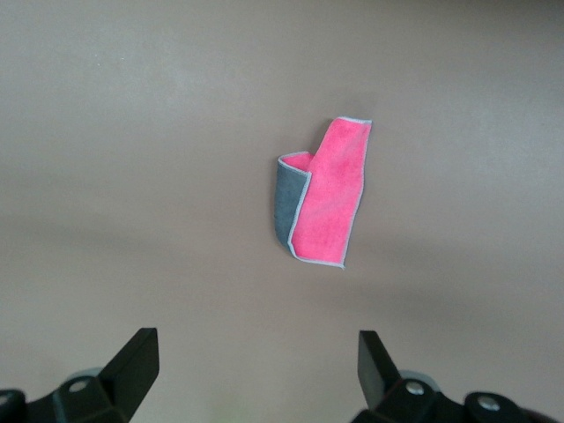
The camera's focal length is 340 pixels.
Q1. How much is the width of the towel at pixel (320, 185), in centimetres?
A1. 13.2

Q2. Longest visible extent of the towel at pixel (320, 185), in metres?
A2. 0.208

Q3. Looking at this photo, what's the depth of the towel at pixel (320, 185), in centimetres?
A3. 51.8

